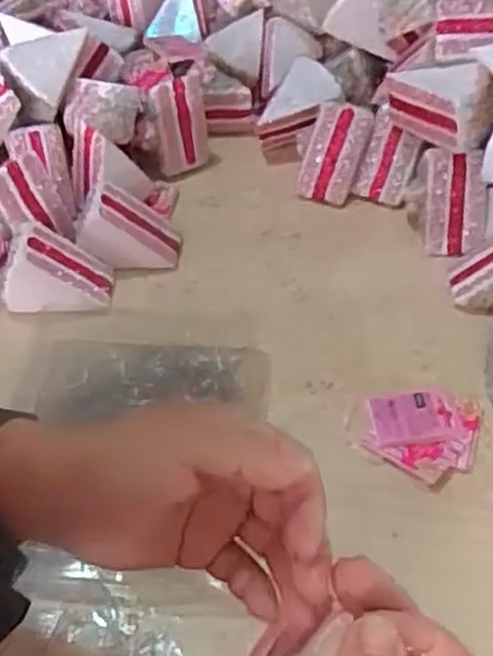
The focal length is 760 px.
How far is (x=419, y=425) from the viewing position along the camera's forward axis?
1.845 feet

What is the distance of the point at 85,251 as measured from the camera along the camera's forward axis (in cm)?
67.6

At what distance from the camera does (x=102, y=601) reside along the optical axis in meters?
0.48

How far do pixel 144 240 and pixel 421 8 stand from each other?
13.28 inches

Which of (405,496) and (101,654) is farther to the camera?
(405,496)

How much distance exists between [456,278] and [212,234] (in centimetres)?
22.7

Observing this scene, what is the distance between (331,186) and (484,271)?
0.18 meters

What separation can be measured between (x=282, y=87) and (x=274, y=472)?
0.58 m

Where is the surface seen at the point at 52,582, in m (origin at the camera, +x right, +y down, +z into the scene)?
(-0.130, 0.171, 0.497)

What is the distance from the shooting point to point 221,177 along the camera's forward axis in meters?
0.80

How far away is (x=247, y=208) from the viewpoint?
0.76m

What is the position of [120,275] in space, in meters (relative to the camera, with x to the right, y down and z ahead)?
(-0.116, -0.048, 0.699)

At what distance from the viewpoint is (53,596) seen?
48.8cm

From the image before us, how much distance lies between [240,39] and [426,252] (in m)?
0.35

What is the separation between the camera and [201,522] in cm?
34.0

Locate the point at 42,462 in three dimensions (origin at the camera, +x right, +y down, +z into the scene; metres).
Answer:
(-0.087, 0.058, 0.319)

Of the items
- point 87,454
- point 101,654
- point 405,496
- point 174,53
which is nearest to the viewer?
point 87,454

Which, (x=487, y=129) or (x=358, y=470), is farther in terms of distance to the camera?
(x=487, y=129)

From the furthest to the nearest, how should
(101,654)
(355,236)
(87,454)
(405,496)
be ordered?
(355,236)
(405,496)
(101,654)
(87,454)

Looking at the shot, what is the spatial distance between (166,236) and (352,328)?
0.19 m

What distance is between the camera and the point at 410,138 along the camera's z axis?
0.75m

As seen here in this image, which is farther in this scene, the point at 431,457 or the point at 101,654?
the point at 431,457

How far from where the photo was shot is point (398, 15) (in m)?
0.74
